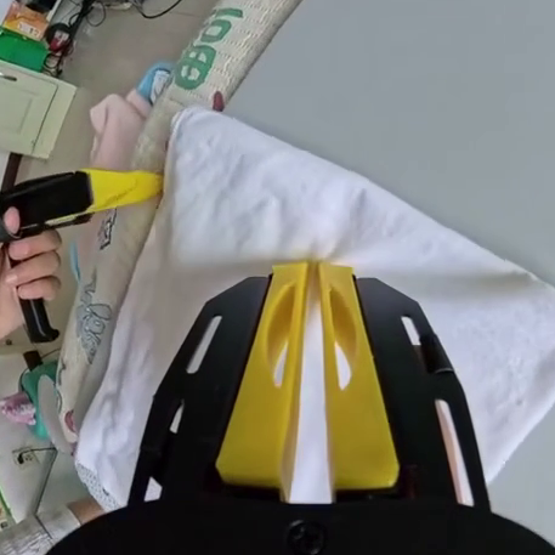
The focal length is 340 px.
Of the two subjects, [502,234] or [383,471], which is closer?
[383,471]

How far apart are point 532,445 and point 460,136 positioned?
164 millimetres

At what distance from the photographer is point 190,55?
29.5 cm

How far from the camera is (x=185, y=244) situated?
22.8 cm

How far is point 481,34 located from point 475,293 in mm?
148

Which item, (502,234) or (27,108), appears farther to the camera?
(27,108)

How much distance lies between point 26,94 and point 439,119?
184.2 centimetres

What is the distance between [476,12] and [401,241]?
0.149 meters

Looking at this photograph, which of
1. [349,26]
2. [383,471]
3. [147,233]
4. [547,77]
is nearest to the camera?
[383,471]

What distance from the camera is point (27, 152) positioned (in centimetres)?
143.3

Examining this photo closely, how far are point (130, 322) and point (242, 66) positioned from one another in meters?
0.225

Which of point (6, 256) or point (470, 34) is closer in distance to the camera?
point (470, 34)

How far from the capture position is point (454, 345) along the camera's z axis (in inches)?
6.02

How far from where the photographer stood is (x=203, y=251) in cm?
22.0

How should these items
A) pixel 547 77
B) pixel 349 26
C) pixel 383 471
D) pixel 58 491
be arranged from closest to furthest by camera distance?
pixel 383 471 → pixel 547 77 → pixel 349 26 → pixel 58 491

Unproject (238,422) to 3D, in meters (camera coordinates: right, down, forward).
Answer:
(-0.009, 0.031, 0.071)

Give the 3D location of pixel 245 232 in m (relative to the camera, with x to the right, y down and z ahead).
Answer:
(-0.019, -0.027, 0.203)

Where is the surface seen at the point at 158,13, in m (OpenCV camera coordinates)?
(-0.500, -1.038, 1.106)

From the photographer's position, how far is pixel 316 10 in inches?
7.90

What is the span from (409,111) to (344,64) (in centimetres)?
5.6

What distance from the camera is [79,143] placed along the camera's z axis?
135.9cm

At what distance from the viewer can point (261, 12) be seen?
0.244 meters

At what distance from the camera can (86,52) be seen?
1.413m
